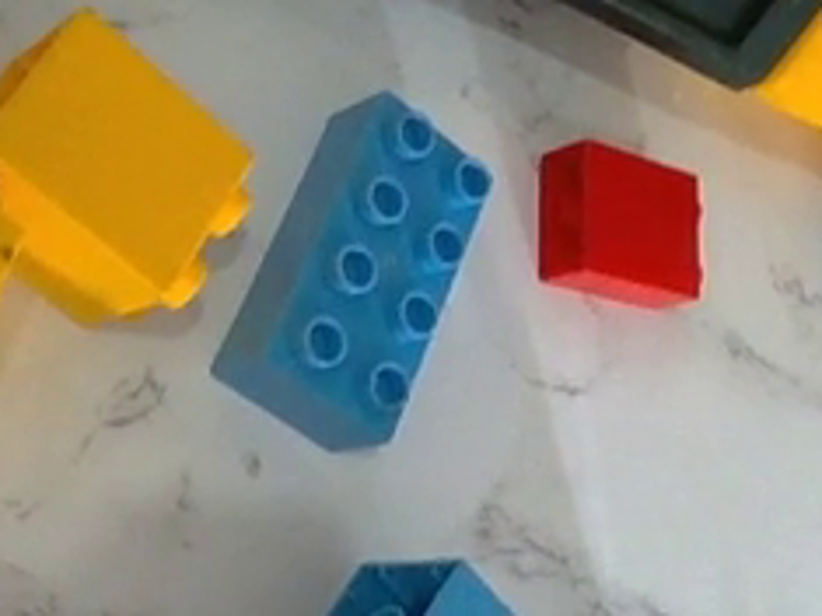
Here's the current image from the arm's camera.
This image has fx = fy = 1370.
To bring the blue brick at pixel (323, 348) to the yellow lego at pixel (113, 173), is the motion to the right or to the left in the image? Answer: Left
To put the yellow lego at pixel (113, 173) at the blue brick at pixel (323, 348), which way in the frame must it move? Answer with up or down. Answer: Down
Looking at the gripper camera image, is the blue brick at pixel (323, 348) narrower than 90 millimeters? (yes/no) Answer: Yes
